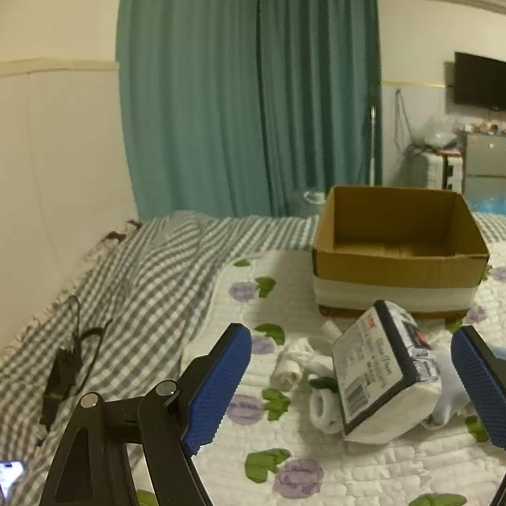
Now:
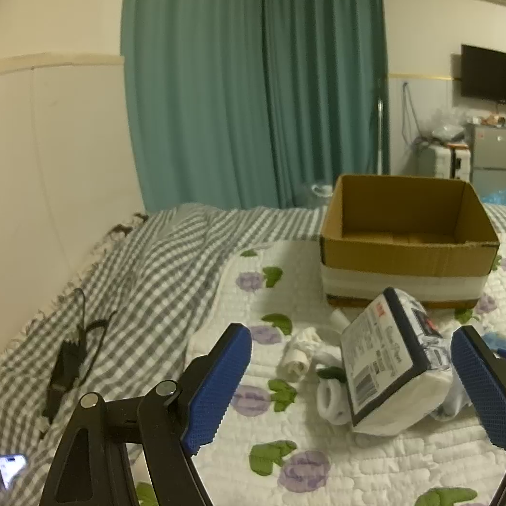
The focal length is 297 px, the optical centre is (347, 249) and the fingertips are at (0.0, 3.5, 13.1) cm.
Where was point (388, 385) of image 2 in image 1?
[379, 396]
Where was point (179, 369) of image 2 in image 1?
[174, 378]
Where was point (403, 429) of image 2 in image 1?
[393, 438]
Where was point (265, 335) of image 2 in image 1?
[258, 345]
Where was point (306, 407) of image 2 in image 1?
[299, 416]
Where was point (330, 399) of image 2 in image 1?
[322, 408]
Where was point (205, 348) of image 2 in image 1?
[203, 352]
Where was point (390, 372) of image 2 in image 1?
[380, 383]
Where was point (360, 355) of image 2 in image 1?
[351, 366]
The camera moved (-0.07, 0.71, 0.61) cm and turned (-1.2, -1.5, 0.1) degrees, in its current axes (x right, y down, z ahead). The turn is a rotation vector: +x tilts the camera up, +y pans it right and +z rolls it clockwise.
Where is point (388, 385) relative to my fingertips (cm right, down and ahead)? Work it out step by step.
Same point in image 1: (379, 396)
Lens distortion: too large to triangulate
Depth: about 19.6 cm
Right of the camera: about 3.0 cm
Down from the camera: about 9.8 cm
From the fingertips = (right, down, depth) - fingertips = (3.0, 9.8, 19.6) - (0.0, 3.5, 13.1) = (3.0, 6.3, 6.5) cm
If I closed now, would that point be between the fingertips? no
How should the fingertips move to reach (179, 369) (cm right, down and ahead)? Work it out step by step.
Same point in image 1: (174, 378)
Lens distortion: too large to triangulate
Depth: about 26.9 cm
Right of the camera: about -18.5 cm
Down from the camera: about 13.3 cm
From the fingertips = (right, down, depth) - fingertips = (-18.5, 13.3, 26.9) - (0.0, 3.5, 13.1) = (-18.5, 9.8, 13.8) cm
If I closed now, would that point be between the fingertips? no
